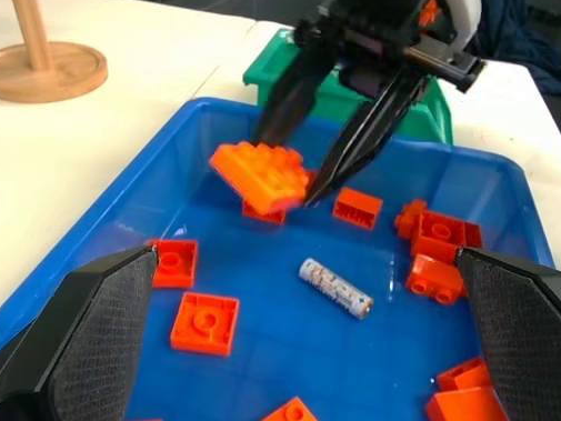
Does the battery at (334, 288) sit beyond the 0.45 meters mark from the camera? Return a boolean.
False
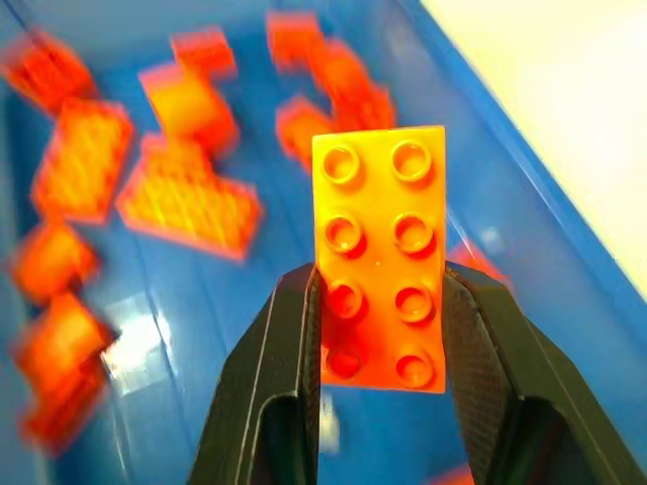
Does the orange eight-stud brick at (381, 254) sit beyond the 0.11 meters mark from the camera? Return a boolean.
False
